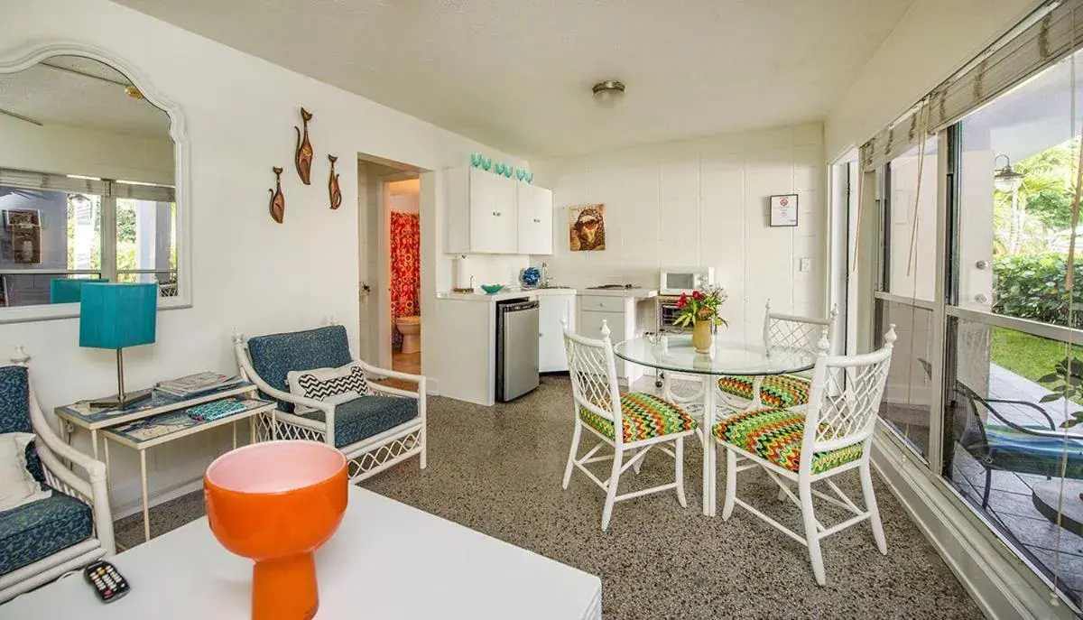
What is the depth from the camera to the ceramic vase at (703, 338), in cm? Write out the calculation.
Opposite edges: (702, 320), (702, 353)
True span parallel to the image plane ≈ 18.0 cm
Span in the image = 353 - 320 = 33 px
Focal length ≈ 480 px
Depth = focal length × true span / span in the image = 480 × 18.0 / 33 = 261.8 cm
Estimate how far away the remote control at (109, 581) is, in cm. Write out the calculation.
Opposite edges: (94, 562), (120, 598)
True span parallel to the image plane ≈ 8.1 cm
Span in the image = √((120 - 94)² + (598 - 562)²) = 44 px
Depth = focal length × true span / span in the image = 480 × 8.1 / 44 = 88.4 cm
